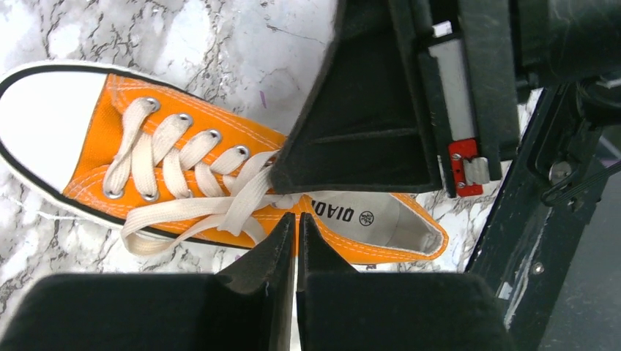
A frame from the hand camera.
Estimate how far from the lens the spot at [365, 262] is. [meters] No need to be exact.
0.20 meters

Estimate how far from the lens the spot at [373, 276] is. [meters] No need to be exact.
0.03 meters

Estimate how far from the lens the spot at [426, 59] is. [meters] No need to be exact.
0.09 meters

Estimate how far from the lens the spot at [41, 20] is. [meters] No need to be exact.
0.18 meters

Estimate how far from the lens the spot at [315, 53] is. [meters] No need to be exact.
0.23 meters

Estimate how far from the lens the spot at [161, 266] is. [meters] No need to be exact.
0.21 meters

